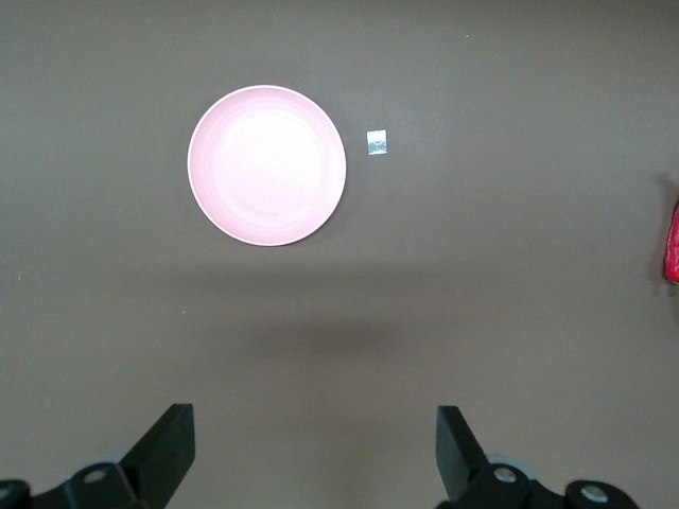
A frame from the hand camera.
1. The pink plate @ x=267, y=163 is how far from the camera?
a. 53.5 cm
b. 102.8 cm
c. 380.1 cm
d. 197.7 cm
a
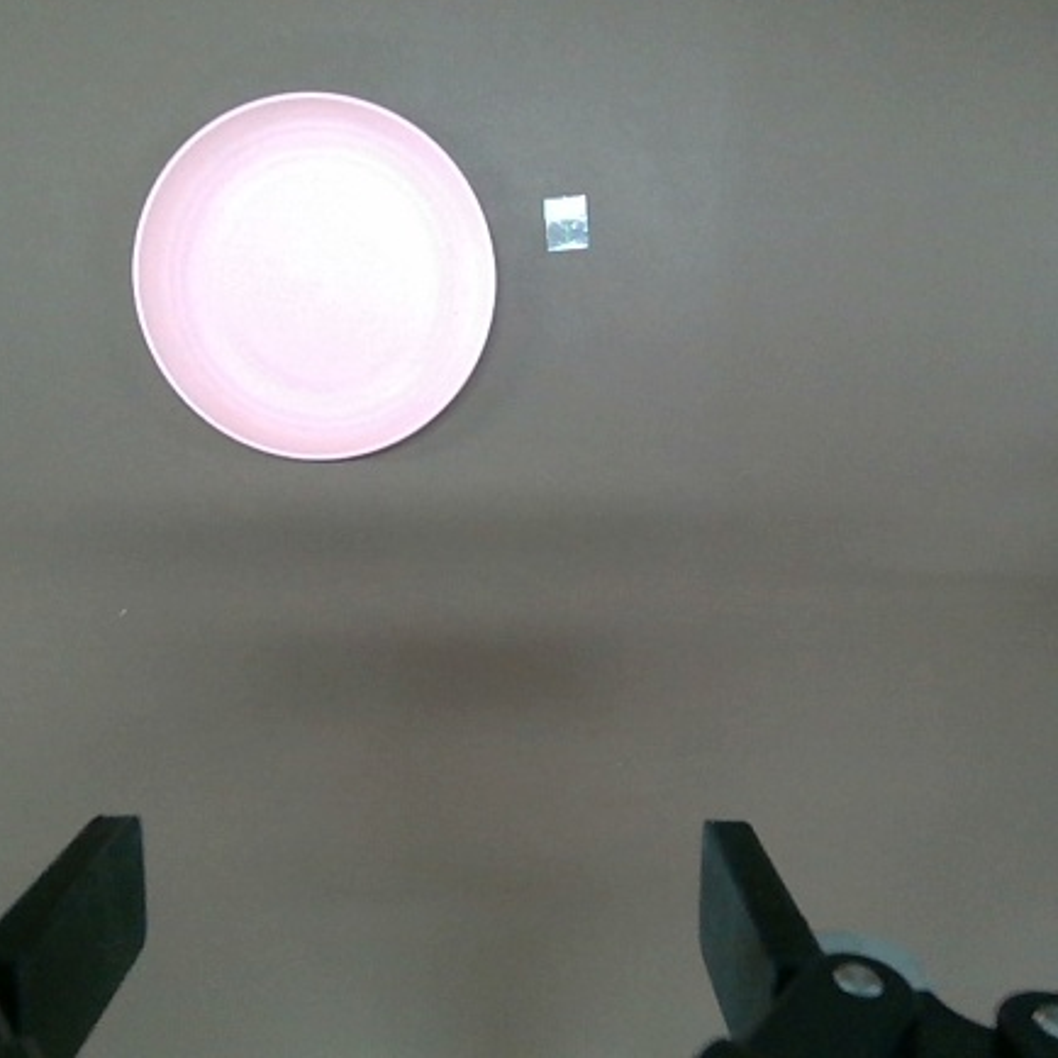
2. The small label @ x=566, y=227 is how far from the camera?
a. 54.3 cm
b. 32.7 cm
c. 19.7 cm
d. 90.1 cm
a
